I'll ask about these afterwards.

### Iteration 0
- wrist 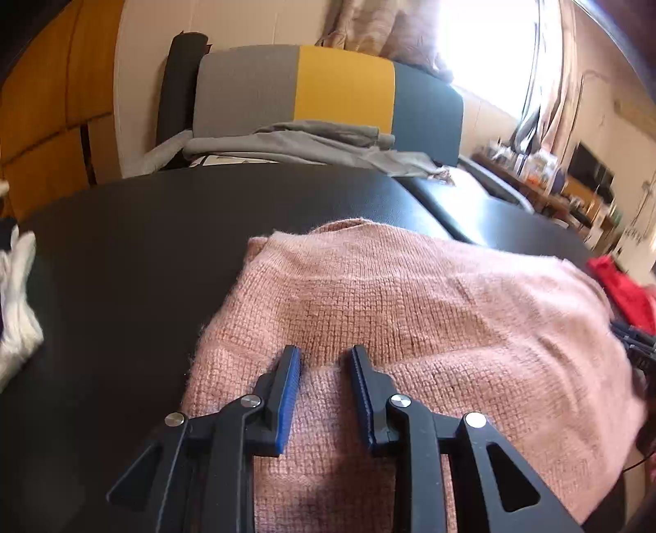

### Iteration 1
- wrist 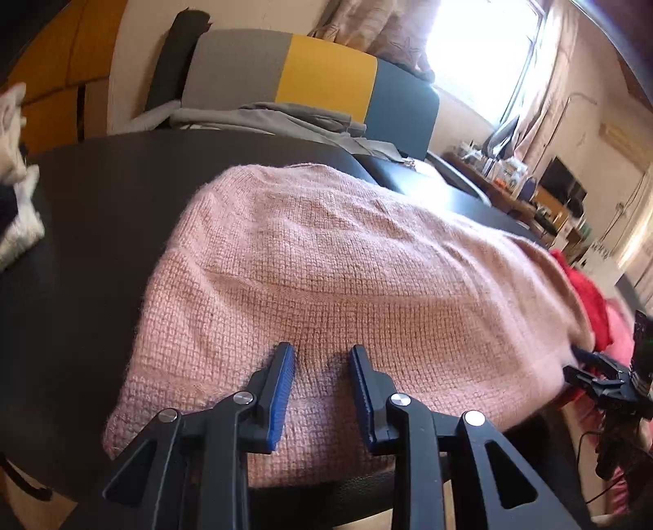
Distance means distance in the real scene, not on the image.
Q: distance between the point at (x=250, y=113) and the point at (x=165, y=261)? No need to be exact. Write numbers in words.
eight hundred millimetres
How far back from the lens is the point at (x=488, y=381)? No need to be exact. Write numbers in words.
one hundred seventeen millimetres
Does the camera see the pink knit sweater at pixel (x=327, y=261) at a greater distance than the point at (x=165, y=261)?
yes
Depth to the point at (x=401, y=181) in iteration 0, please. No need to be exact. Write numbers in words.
four hundred nineteen millimetres
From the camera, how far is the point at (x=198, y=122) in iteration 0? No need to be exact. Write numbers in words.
seven hundred eight millimetres
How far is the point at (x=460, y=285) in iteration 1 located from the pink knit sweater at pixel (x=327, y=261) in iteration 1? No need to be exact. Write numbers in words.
ninety-two millimetres
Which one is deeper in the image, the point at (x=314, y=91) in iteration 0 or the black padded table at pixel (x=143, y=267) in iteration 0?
the point at (x=314, y=91) in iteration 0
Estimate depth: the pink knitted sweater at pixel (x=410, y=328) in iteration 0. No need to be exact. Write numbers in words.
one hundred thirty millimetres
